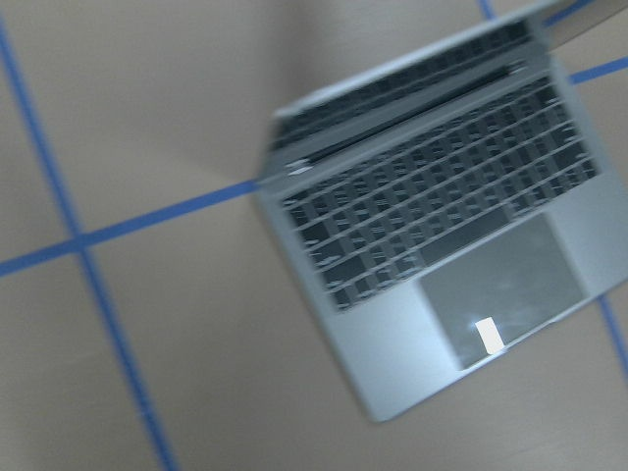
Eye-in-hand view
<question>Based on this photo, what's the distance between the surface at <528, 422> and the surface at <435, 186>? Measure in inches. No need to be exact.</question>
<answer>9</answer>
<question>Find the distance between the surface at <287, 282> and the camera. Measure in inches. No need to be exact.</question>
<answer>15</answer>
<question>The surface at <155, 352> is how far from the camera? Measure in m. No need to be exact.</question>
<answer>0.35</answer>
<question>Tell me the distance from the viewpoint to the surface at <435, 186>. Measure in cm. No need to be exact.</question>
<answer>39</answer>
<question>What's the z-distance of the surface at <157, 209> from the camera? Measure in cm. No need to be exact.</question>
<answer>36</answer>
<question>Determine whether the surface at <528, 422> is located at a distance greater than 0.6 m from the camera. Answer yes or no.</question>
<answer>No.</answer>
